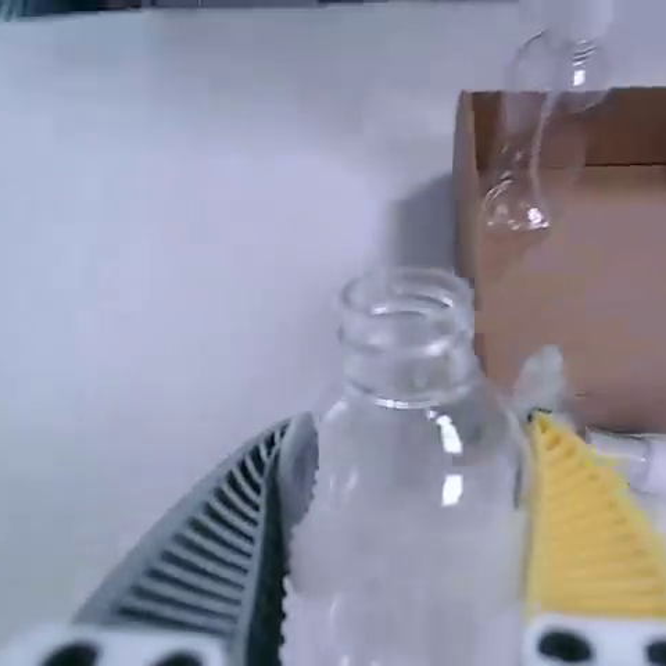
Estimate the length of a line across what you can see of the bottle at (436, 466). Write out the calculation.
Actual span ≈ 5.0 cm
Edge pixels: (282, 466), (525, 466)
Span in the image = 525 - 282 = 243 px
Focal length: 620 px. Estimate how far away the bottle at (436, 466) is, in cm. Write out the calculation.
Depth = focal length · actual span / span in the image = 620 · 5.0 / 243 = 12.8 cm
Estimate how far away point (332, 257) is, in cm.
32.0
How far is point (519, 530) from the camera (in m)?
0.122
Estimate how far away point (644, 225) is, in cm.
32.0
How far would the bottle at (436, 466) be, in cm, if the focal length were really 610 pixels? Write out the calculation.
Depth = focal length · actual span / span in the image = 610 · 5.0 / 243 = 12.6 cm
